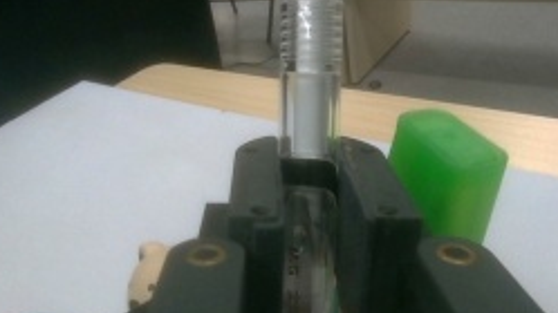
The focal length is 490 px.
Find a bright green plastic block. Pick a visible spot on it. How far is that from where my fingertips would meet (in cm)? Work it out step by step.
Where the fingertips would meet: at (299, 182), depth ≈ 11.2 cm
Bright green plastic block: at (447, 173), depth ≈ 9.2 cm
Ahead = object depth - fingertip depth = 9.2 - 11.2 = -2.0 cm
Right of the fingertips ≈ 2.6 cm
Down from the fingertips ≈ -0.3 cm
Distance = sqrt(ahead^2 + right^2 + down^2) = sqrt((-2.0)^2 + 2.6^2 + (-0.3)^2) = 3.3 cm
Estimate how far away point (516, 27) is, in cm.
196.3
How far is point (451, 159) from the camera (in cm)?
9.1
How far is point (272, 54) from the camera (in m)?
2.046
